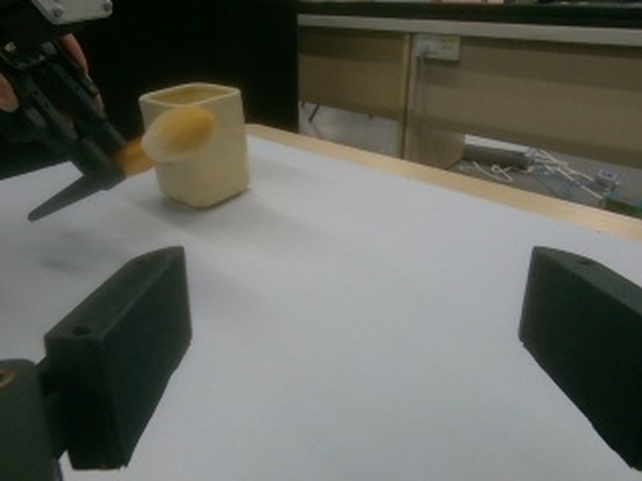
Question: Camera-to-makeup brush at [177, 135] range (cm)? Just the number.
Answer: 30.5

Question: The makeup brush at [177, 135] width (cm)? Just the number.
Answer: 3.0

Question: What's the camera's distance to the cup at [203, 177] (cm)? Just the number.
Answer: 43.2

